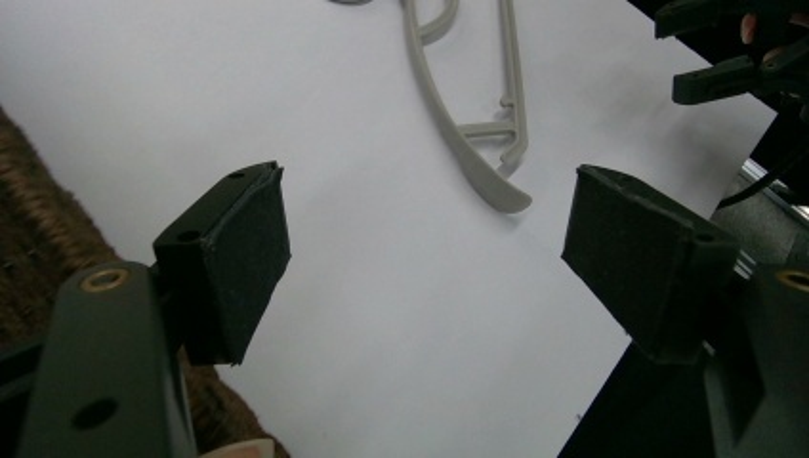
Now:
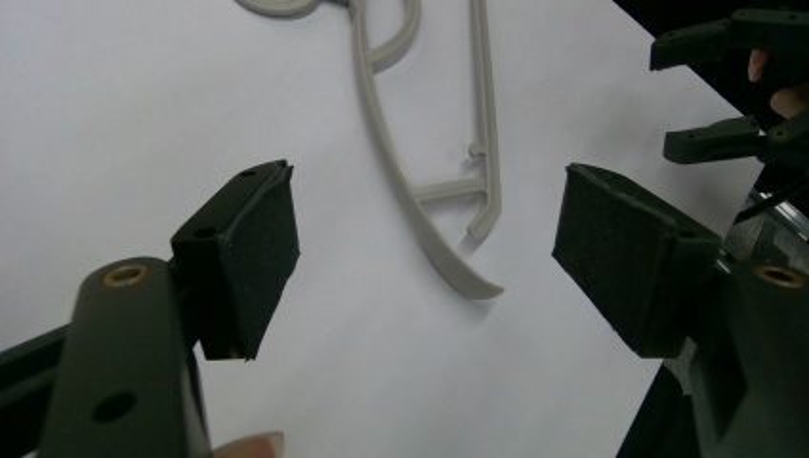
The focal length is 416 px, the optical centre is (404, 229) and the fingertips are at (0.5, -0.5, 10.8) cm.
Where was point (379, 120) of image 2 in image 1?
[428, 77]
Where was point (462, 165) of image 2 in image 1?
[495, 115]
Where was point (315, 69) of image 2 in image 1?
[376, 41]
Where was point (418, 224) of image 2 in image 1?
[461, 152]
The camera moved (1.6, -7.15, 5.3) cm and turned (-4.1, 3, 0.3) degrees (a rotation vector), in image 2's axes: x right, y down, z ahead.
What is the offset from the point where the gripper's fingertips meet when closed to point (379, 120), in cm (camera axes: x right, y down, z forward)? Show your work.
In image 1: (428, 77)
Lens distortion: small
Without the rotation = (428, 77) rotated by (4.1, -3, -0.3) degrees = (406, 42)
Parallax in y = 42 - 120 = -78 px
Pixels from centre = 42 - 229 = -187 px
Depth = (focal length * move down - pixels from centre * move ahead) / parallax = (416 * (-7.15) - (-187) * 5.3) / (-78) = (-2974.4 - (-991.1)) / (-78) = -1983.3 / (-78) = 25.4 cm
Right of the camera = (x - centre x) * depth / focal length = (379 - 404) * 25.4 / 416 = -1.5 cm
Down from the camera = (y - centre y) * depth / focal length = (120 - 229) * 25.4 / 416 = -6.7 cm
Offset = (right, down, depth) - fingertips = (-1.5, -6.7, 25.4) - (0.5, -0.5, 10.8) = (-2.0, -6.2, 14.6) cm
Between the fingers? no
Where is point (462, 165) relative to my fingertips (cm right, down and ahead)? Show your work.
In image 1: (495, 115)
Lens distortion: small
Without the rotation = (495, 115) rotated by (4.1, -3, -0.3) degrees = (474, 83)
Parallax in y = 83 - 165 = -82 px
Pixels from centre = 83 - 229 = -146 px
Depth = (focal length * move down - pixels from centre * move ahead) / parallax = (416 * (-7.15) - (-146) * 5.3) / (-82) = (-2974.4 - (-773.8)) / (-82) = -2200.6 / (-82) = 26.8 cm
Right of the camera = (x - centre x) * depth / focal length = (462 - 404) * 26.8 / 416 = 3.7 cm
Down from the camera = (y - centre y) * depth / focal length = (165 - 229) * 26.8 / 416 = -4.1 cm
Offset = (right, down, depth) - fingertips = (3.7, -4.1, 26.8) - (0.5, -0.5, 10.8) = (3.2, -3.6, 16.0) cm
Between the fingers? no
